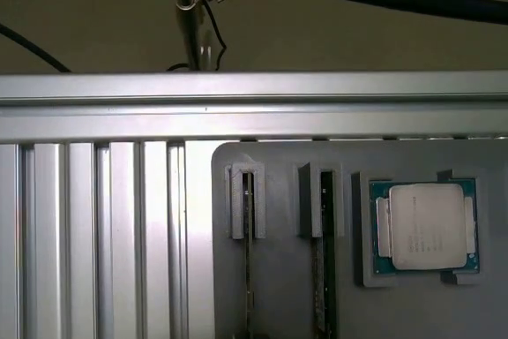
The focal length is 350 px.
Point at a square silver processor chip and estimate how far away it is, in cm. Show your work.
Location: (429, 228)
Edges: (426, 183), (429, 270)
Size in pixels = sqrt((429 - 426)^2 + (270 - 183)^2) = 87 px
Actual size ≈ 4.2 cm
Distance = focal length * actual size / size in pixels = 350 * 4.2 / 87 = 16.9 cm
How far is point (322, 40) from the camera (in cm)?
107.7
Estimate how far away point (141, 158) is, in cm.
18.9
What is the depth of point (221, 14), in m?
1.075
